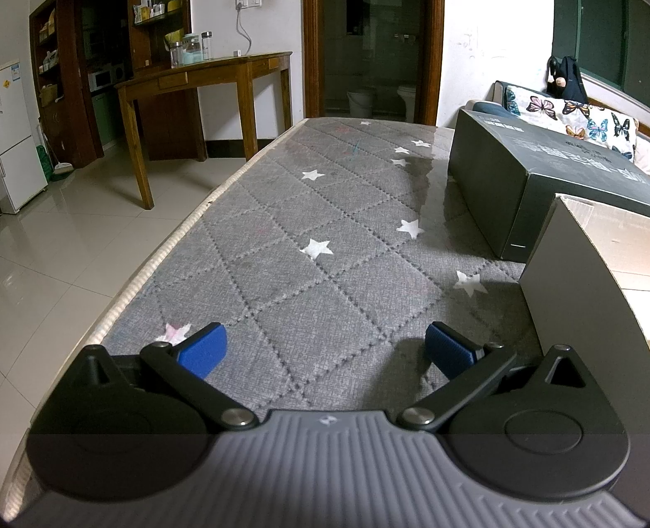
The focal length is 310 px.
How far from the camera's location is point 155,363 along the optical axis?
7.5 cm

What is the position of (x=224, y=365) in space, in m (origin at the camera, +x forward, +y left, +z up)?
(0.150, 0.052, -0.053)

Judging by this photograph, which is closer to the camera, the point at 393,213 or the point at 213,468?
the point at 213,468

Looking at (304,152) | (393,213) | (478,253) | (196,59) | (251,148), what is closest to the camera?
(478,253)

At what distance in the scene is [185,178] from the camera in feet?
6.60

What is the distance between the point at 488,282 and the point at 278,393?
0.15 m

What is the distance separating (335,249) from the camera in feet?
0.73

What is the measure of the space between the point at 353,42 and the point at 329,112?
84.2 cm

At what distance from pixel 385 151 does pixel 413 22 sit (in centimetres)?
315.6

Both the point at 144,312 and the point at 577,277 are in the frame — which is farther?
the point at 144,312

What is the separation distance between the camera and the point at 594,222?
14.7cm

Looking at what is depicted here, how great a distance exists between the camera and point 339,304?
0.598 ft

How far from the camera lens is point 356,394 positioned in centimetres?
13.7

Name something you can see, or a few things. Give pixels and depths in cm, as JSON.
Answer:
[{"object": "grey star-print table cover", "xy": [322, 224], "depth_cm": 25.0}]

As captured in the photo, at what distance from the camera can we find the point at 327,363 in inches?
5.96

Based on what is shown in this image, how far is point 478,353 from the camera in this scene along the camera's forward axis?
3.59 inches

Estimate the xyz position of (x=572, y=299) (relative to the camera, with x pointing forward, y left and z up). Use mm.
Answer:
(120, -126, -20)

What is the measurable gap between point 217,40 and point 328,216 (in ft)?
7.33
